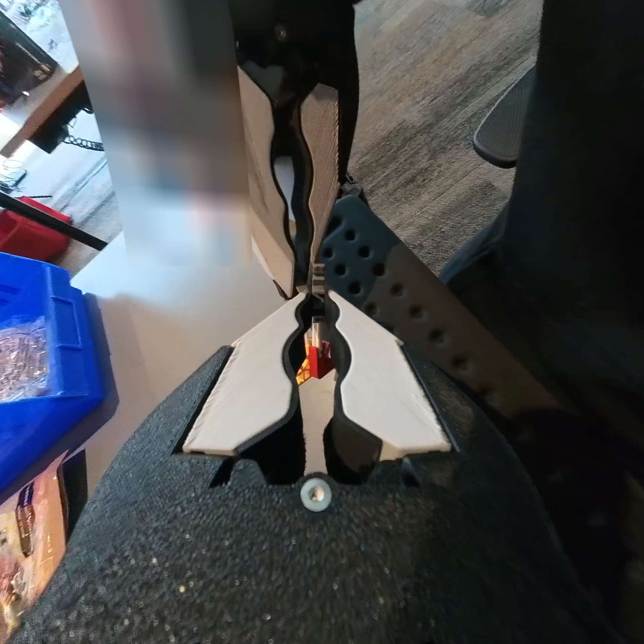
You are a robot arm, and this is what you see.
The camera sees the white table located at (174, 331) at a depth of 11.9 inches.
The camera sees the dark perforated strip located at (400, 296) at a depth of 7.7 inches.
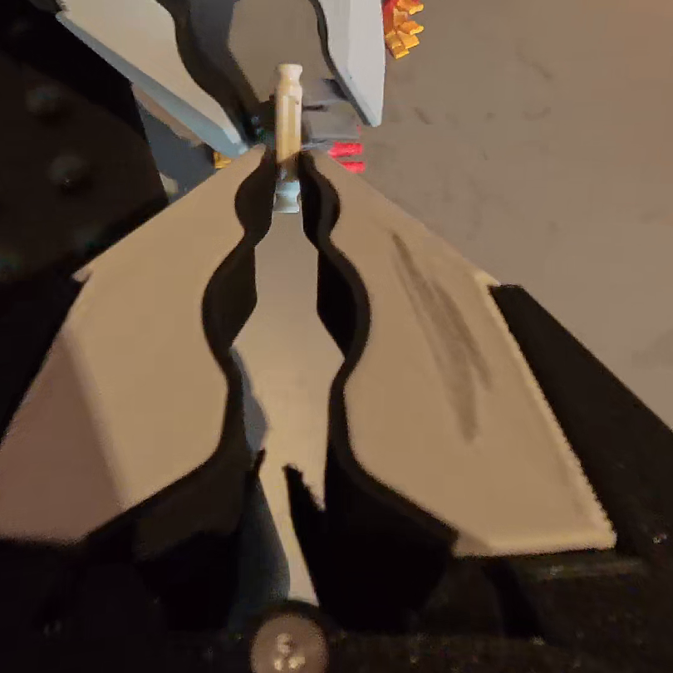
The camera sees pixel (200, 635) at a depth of 2.2 inches.
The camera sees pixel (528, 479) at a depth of 2.9 inches.
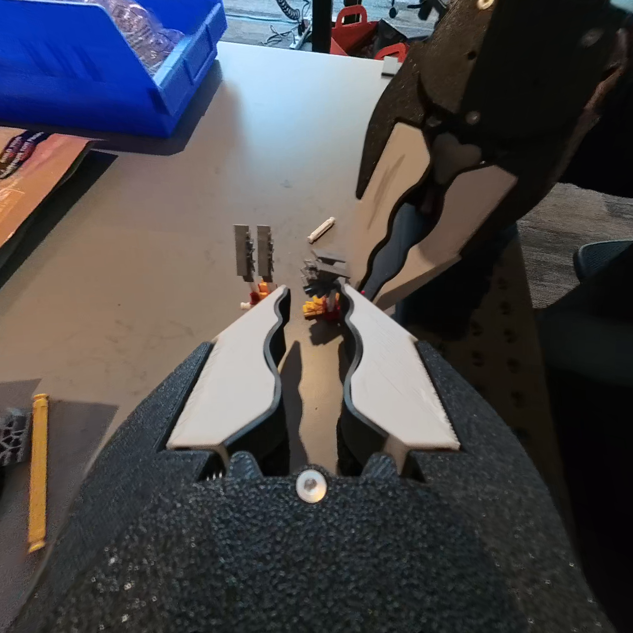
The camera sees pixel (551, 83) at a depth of 4.4 inches.
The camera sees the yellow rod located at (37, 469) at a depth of 6.1 inches.
